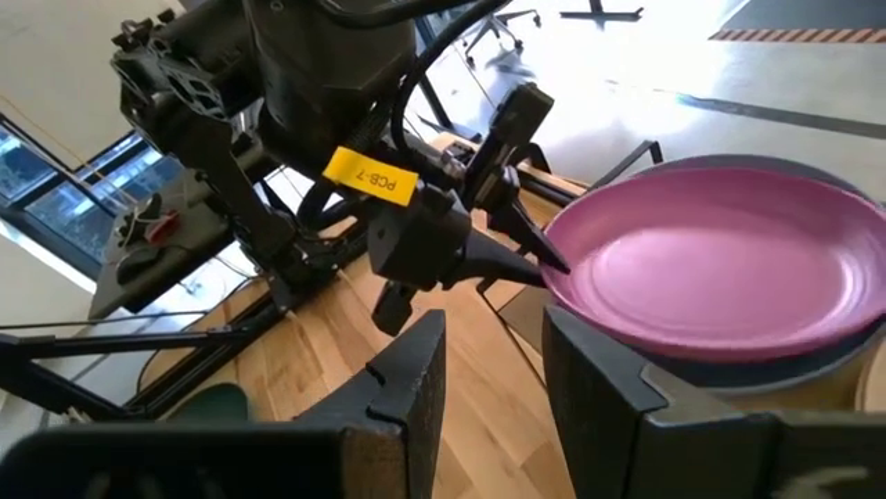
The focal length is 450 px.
How far is the fingertip position from the pink plate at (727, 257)? 264 mm from the fingertips.
